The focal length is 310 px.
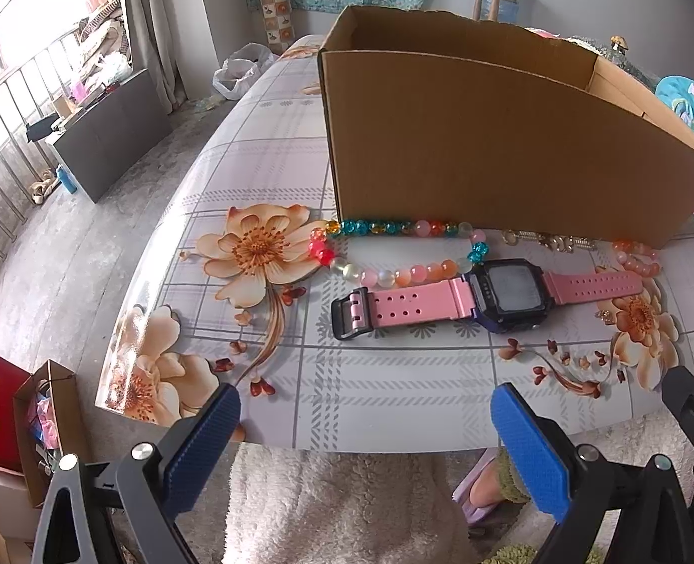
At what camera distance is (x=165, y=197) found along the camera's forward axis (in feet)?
3.254

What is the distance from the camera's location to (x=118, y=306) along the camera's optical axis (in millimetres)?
758

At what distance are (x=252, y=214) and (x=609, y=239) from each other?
285mm

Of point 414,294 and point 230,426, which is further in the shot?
point 414,294

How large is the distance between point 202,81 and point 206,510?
1.968 m

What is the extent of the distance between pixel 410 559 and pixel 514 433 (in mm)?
149

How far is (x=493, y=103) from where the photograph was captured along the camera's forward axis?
0.417ft

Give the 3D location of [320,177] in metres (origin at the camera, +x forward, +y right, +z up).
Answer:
(0.234, -0.021, 0.082)

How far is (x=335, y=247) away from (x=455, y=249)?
0.252 ft

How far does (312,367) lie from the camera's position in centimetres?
15.4

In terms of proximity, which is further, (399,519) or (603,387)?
(399,519)

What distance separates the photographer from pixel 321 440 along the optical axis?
133 mm

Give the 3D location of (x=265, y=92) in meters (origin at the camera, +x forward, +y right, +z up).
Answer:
(0.342, -0.110, 0.250)

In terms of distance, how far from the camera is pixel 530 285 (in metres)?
0.153

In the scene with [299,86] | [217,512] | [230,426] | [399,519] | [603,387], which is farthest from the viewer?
[217,512]

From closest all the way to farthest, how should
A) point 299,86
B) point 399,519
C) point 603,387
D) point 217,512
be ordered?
point 603,387
point 399,519
point 299,86
point 217,512

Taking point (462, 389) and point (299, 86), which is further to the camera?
point (299, 86)

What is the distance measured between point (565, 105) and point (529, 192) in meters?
0.066

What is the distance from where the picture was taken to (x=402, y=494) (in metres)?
0.174

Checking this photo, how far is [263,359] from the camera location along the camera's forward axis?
15.7 centimetres

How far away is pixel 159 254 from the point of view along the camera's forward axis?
20.3cm

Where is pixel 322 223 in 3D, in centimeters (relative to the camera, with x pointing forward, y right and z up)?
(20.6, -1.7, 3.9)
